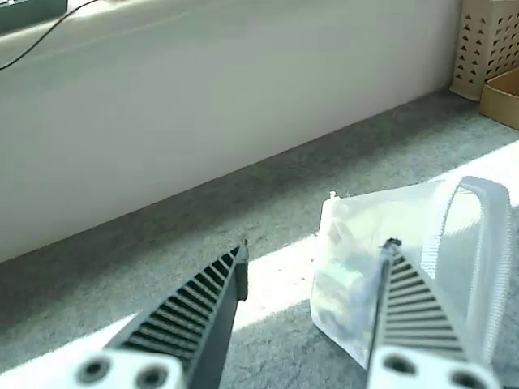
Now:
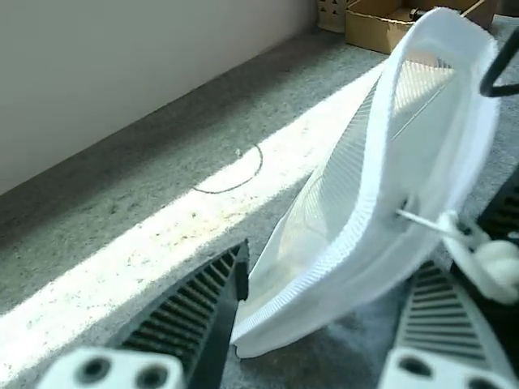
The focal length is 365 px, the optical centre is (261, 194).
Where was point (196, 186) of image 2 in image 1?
[317, 233]
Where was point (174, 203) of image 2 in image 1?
[296, 245]
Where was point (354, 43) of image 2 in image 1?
[488, 115]
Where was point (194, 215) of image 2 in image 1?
[312, 260]
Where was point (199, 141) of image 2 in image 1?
[322, 189]
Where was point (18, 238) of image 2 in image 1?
[168, 244]
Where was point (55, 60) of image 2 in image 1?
[221, 105]
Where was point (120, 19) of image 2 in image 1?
[277, 76]
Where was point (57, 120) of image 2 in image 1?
[210, 150]
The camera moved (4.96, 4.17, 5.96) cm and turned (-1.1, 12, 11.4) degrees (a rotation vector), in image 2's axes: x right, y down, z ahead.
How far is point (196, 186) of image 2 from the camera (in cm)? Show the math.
Match in image 1: (317, 233)
Lens distortion: small
Without the rotation = (317, 233) rotated by (1.1, -12, -11.4) degrees = (246, 221)
Parallax in x = 246 − 196 = 50 px
Pixels from centre = 246 − 261 = -15 px
Depth = (focal length × move right − pixels from centre × move ahead) ÷ parallax = (365 × 4.96 − (-15) × 5.96) ÷ 50 = (1810.4 − (-89.4)) ÷ 50 = 1899.8 ÷ 50 = 38.0 cm
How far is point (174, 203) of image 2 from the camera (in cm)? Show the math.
Match in image 1: (296, 245)
Lens distortion: small
Without the rotation = (296, 245) rotated by (1.1, -12, -11.4) degrees = (228, 238)
Parallax in x = 228 − 174 = 54 px
Pixels from centre = 228 − 261 = -33 px
Depth = (focal length × move right − pixels from centre × move ahead) ÷ parallax = (365 × 4.96 − (-33) × 5.96) ÷ 54 = (1810.4 − (-196.68)) ÷ 54 = 2007.08 ÷ 54 = 37.2 cm
